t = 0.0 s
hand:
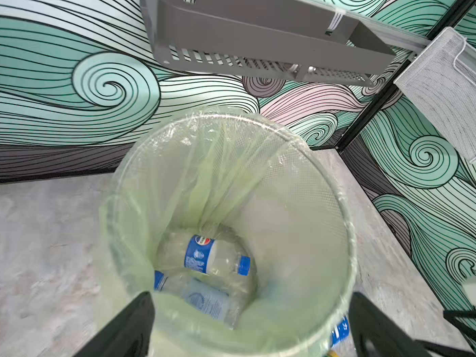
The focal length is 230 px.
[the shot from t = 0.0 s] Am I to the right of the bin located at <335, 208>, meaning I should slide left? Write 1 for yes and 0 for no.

0

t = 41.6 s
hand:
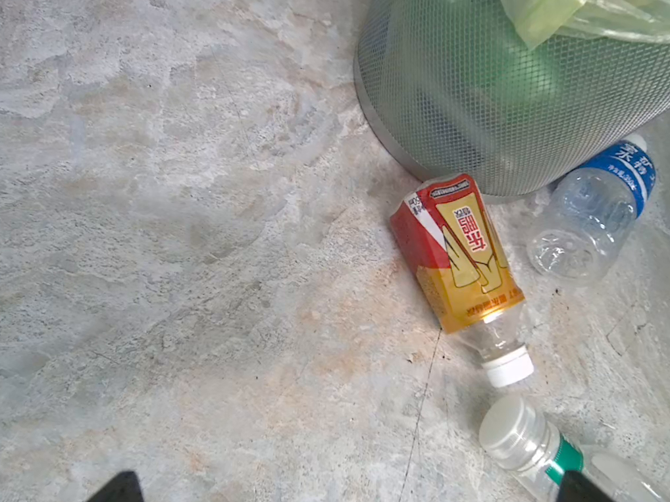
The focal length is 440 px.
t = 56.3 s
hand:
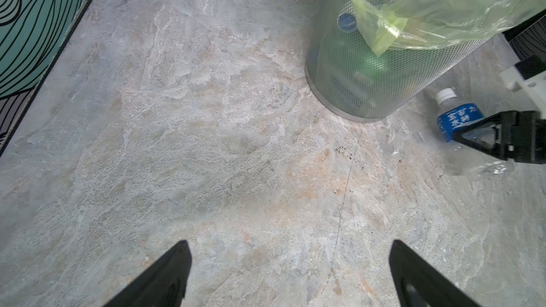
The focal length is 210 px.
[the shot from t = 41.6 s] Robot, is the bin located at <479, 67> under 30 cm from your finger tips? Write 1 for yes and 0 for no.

1

